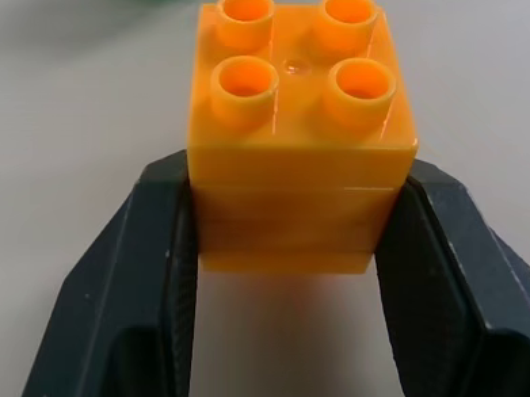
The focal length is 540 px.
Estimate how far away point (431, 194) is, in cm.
7.7
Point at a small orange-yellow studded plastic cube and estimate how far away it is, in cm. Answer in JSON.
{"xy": [302, 145], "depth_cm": 7.4}
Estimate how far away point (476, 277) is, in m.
0.063
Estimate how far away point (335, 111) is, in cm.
7.5
